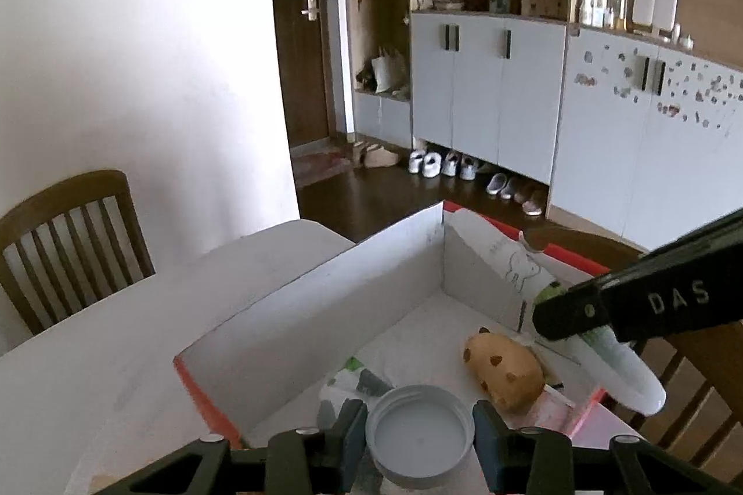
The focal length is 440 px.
The distance from the camera to the plush toy at [509, 371] is 12.3 inches.
The real width of the plush toy at [509, 371] is roughly 1.9 inches.
